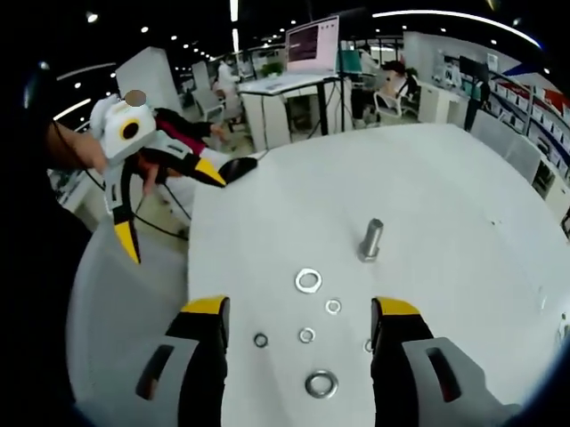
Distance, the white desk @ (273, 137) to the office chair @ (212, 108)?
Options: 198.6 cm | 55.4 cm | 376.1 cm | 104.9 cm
104.9 cm
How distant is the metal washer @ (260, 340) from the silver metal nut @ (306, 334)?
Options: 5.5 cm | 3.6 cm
5.5 cm
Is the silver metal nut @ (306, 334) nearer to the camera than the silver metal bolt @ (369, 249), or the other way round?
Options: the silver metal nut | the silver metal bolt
the silver metal nut
